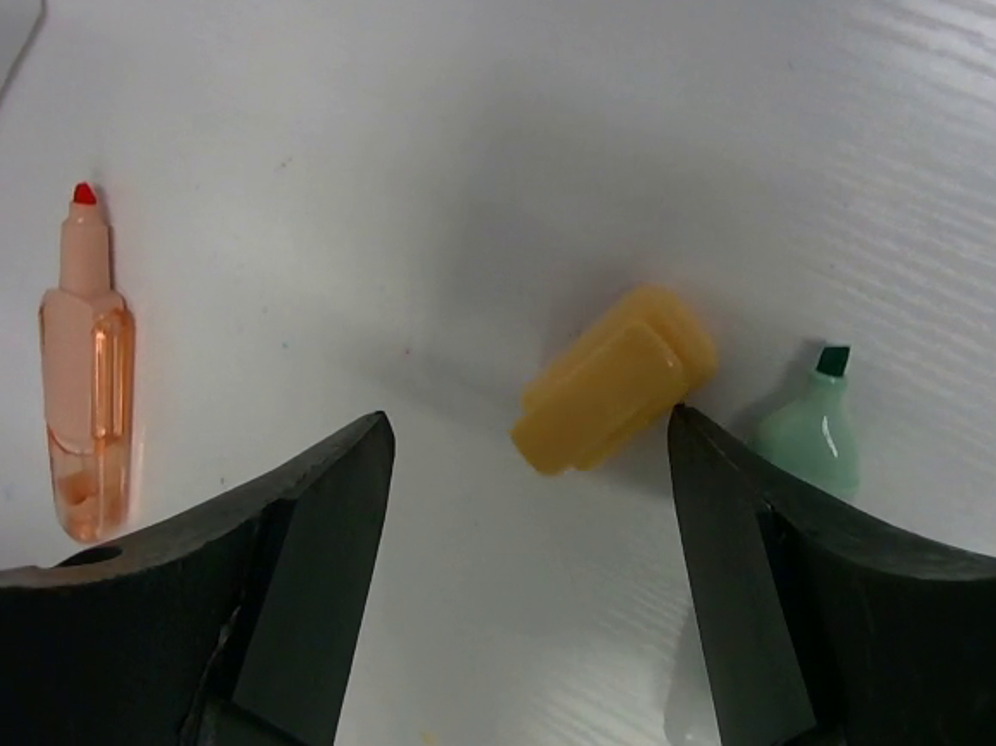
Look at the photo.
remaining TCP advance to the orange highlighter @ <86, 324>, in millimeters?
Around 45 mm forward.
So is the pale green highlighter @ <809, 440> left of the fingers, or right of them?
right
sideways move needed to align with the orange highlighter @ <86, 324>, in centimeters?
12.7 cm left, roughly.
